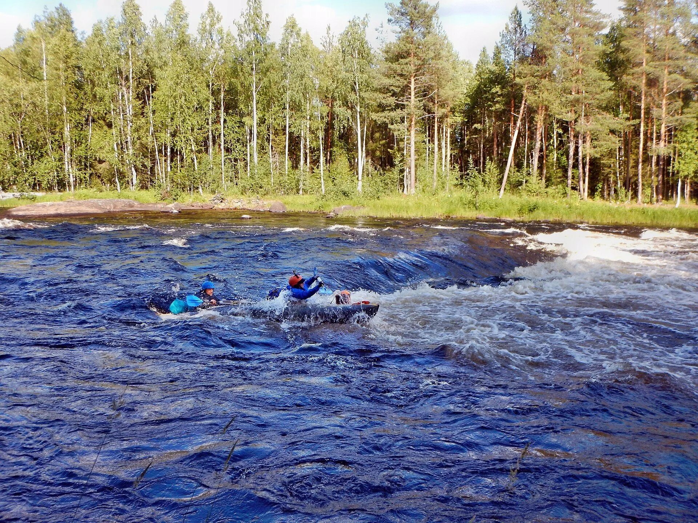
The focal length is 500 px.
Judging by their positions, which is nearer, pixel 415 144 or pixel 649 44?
pixel 649 44

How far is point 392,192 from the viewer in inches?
1449

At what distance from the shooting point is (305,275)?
13594 millimetres

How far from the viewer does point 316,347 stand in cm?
850

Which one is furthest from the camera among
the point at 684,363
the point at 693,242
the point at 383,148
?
the point at 383,148

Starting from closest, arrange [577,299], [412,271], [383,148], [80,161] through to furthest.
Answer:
[577,299], [412,271], [80,161], [383,148]

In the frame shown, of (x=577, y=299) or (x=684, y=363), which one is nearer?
(x=684, y=363)

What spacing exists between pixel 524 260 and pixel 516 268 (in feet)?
4.51

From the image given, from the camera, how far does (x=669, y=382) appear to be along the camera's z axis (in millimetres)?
6965

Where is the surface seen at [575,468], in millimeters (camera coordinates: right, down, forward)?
(2190, 2007, 4809)

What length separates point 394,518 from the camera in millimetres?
4094

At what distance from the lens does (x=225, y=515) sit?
4047 millimetres

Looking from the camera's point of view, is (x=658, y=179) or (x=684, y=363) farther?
(x=658, y=179)

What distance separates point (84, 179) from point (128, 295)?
112ft

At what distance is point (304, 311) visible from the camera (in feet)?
32.2

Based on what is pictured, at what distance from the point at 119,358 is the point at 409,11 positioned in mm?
35016

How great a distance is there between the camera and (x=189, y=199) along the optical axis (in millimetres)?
36344

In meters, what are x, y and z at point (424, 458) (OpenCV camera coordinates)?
(0.76, 1.98, 4.99)

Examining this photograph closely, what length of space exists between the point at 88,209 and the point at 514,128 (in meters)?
33.9

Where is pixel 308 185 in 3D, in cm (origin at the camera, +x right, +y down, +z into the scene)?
(-328, -616, 4016)

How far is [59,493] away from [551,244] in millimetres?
19066

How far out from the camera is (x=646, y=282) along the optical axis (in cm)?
1378

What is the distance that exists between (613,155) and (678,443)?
4195 centimetres
